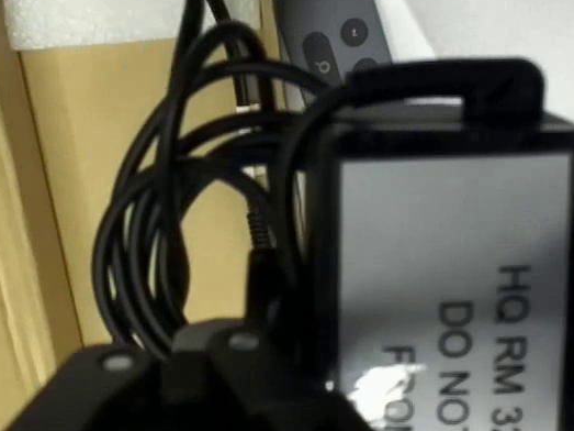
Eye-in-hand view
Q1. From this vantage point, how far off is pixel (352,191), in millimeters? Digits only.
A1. 131

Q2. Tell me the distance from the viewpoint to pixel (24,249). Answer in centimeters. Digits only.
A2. 35.2

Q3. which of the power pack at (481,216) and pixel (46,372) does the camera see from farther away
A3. pixel (46,372)

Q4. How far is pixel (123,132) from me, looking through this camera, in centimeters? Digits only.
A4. 38.0

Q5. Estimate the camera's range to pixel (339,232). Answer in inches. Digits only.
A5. 5.2

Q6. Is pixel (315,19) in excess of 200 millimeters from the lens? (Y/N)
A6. Y

